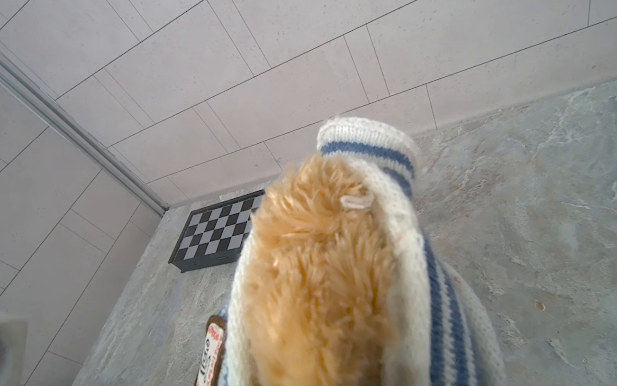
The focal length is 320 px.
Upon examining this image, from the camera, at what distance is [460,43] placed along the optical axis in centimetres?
48.3

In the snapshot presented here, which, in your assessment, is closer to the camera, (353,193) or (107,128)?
(353,193)

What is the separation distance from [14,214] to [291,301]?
2.647ft

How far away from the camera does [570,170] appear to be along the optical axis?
0.40 m

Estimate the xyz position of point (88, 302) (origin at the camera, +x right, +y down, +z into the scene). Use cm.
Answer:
(-49.5, 23.0, 71.6)

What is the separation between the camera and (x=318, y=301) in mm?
78

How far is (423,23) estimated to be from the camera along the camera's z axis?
47.3 cm

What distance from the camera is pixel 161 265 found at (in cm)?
70.4

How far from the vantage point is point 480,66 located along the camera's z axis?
0.50m

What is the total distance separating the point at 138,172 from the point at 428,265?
0.88 metres

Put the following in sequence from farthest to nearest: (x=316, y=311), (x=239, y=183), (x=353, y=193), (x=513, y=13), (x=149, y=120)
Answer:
(x=239, y=183) > (x=149, y=120) > (x=513, y=13) > (x=353, y=193) > (x=316, y=311)

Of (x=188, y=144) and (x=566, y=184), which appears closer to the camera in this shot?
(x=566, y=184)

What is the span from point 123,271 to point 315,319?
86.7 cm

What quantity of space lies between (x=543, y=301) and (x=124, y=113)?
0.79 metres

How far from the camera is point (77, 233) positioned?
0.72m

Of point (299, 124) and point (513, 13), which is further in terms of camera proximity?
point (299, 124)

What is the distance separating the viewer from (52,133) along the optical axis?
72.1cm

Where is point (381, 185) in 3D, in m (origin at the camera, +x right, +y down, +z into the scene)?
(0.024, -0.002, 0.104)

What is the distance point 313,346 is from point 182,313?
0.58 metres

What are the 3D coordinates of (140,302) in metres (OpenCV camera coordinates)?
(-0.344, 0.212, 0.654)

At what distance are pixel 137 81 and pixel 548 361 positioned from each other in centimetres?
74.4

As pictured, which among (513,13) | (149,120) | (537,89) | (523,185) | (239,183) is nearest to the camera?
(523,185)

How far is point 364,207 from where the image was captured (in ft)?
0.33
